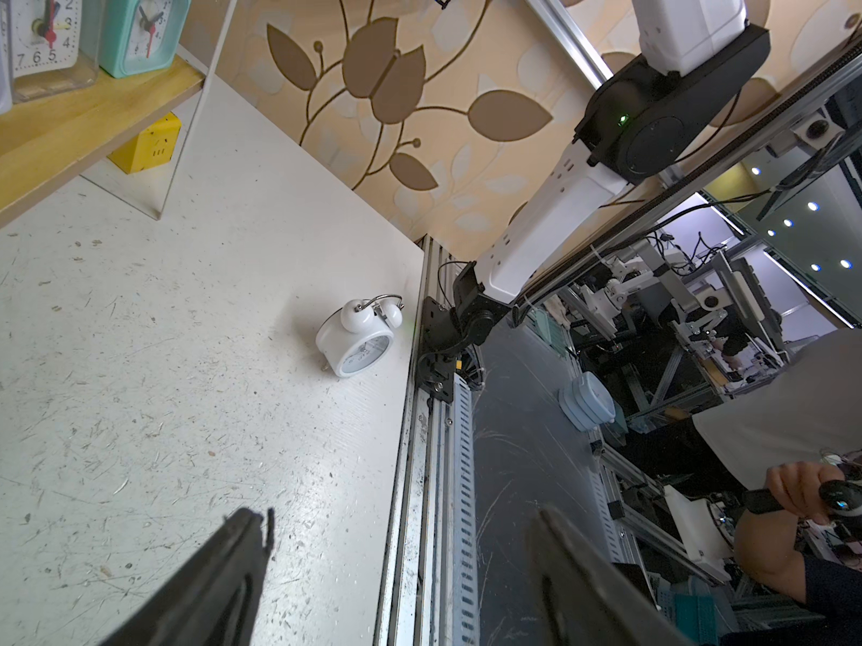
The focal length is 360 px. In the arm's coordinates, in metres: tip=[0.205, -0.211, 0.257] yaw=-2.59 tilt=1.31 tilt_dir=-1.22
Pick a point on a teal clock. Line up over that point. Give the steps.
Teal clock: at (143, 23)
Going straight down, the gripper lands at: (173, 630)
Gap right in the image ~ -0.169 m
Gap up in the image ~ 0.256 m
Image right, in the arm's axes = (cos(yaw), sin(yaw)) = (cos(-2.59), sin(-2.59)) = (-0.852, -0.524)
Image up, in the arm's axes = (-sin(yaw), cos(yaw)) = (0.524, -0.852)
Move = gap right * image right + gap up * image up = -0.169 * (-0.852, -0.524) + 0.256 * (0.524, -0.852) = (0.278, -0.130) m
Goal = tip + move = (0.205, -0.211) + (0.278, -0.130) = (0.483, -0.341) m
Distance to move = sqrt(0.278**2 + (-0.130)**2) = 0.307 m
Already lined up (within 0.02 m)? 0.307 >= 0.02, so no
